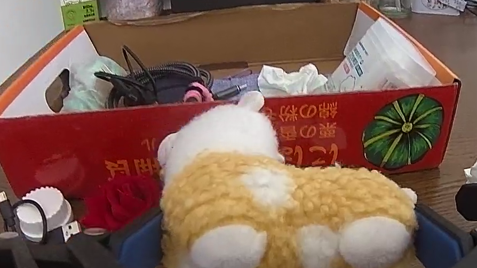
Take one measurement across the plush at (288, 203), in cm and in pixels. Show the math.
True size ≈ 8.7 cm
Edge pixels: (161, 207), (415, 200)
Size in the image = sqrt((415 - 161)^2 + (207 - 200)^2) = 254 px
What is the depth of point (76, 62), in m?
0.37
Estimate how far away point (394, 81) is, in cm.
26.6
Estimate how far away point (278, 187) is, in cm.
12.9
